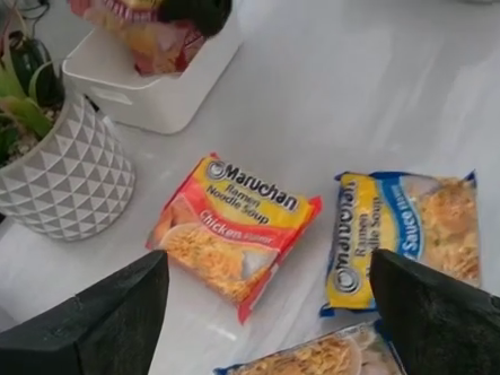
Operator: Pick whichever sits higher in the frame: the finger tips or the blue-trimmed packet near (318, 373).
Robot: The finger tips.
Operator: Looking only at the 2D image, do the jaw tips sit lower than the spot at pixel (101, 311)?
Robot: Nope.
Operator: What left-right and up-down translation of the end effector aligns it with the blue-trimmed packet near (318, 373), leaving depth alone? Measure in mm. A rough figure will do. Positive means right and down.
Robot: (+41, +134)
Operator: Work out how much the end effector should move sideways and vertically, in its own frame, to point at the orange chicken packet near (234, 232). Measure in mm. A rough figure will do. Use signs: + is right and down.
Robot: (-18, +73)
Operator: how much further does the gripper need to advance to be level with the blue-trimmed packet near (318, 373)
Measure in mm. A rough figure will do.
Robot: 96
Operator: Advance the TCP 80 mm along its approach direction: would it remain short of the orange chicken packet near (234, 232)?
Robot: Yep.
